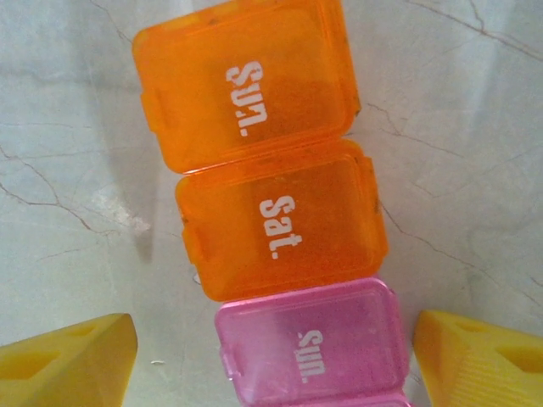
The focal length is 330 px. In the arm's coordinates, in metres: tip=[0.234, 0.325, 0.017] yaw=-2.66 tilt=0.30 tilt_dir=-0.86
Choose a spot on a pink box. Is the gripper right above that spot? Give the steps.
Pink box: at (310, 342)
Spot straight below the gripper: (272, 330)
Gap right in the picture ≈ 0.010 m
Gap up in the picture ≈ 0.002 m
Picture right, in the arm's axes = (cos(yaw), sin(yaw)) = (cos(-2.66), sin(-2.66)) = (-0.886, -0.463)
Picture up, in the arm's axes = (-sin(yaw), cos(yaw)) = (0.463, -0.886)
Move = gap right × picture right + gap up × picture up = 0.010 × (-0.886, -0.463) + 0.002 × (0.463, -0.886) = (-0.008, -0.006) m
Target = tip + move = (0.234, 0.325) + (-0.008, -0.006) = (0.226, 0.319) m
Distance to move = √((-0.008)² + (-0.006)²) = 0.010 m
Lined up (within 0.02 m)? 0.010 < 0.02, so yes
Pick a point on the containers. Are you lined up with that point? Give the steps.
Containers: at (264, 144)
Spot straight below the gripper: (272, 330)
Gap right in the picture ≈ 0.000 m
Gap up in the picture ≈ 0.051 m
Picture right, in the arm's axes = (cos(yaw), sin(yaw)) = (cos(-2.66), sin(-2.66)) = (-0.886, -0.463)
Picture up, in the arm's axes = (-sin(yaw), cos(yaw)) = (0.463, -0.886)
Move = gap right × picture right + gap up × picture up = 0.000 × (-0.886, -0.463) + 0.051 × (0.463, -0.886) = (0.024, -0.045) m
Target = tip + move = (0.234, 0.325) + (0.024, -0.045) = (0.258, 0.280) m
Distance to move = √(0.024² + (-0.045)²) = 0.051 m
Lined up (within 0.02 m)? 0.051 ≥ 0.02, so no
